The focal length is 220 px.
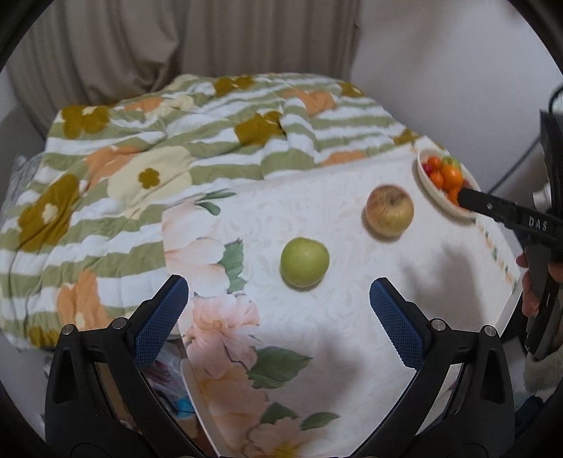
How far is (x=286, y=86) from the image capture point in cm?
90.2

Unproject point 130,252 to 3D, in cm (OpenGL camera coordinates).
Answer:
(-36.4, -8.9, -43.3)

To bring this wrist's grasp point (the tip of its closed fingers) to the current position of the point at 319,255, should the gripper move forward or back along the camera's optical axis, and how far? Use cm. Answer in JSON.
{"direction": "forward", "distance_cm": 9.2}

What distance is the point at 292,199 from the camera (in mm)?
319

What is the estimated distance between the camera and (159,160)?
553mm

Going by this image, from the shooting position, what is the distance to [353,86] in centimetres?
107.2

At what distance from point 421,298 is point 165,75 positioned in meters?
1.350

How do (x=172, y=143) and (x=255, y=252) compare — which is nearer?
(x=255, y=252)

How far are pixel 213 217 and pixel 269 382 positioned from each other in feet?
0.724

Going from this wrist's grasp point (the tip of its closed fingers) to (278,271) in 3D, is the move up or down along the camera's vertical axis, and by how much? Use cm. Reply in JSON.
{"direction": "down", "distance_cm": 3.1}

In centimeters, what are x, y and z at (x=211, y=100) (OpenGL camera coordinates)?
(-30.8, 51.8, -83.9)

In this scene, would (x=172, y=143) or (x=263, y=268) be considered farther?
(x=172, y=143)

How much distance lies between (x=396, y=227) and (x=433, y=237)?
11.7 cm

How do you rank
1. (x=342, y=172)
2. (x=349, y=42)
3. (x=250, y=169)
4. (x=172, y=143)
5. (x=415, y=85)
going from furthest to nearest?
(x=349, y=42), (x=415, y=85), (x=172, y=143), (x=250, y=169), (x=342, y=172)

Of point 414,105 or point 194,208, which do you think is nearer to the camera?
point 194,208

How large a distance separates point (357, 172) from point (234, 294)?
0.288 metres

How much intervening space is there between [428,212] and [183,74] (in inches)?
51.83

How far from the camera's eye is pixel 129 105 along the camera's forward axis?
665mm

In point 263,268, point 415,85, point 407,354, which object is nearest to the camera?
point 407,354

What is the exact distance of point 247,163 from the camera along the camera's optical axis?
612 millimetres

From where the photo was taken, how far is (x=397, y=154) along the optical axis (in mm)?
440

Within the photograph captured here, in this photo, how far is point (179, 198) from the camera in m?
0.529

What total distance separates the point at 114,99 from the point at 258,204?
1.164 meters

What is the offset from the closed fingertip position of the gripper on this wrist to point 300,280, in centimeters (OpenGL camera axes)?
(2.1, -3.2, -8.9)

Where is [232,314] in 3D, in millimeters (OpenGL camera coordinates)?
(-53, -109, -219)

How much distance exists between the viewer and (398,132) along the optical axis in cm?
78.3

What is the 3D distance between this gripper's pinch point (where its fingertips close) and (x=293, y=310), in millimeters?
123
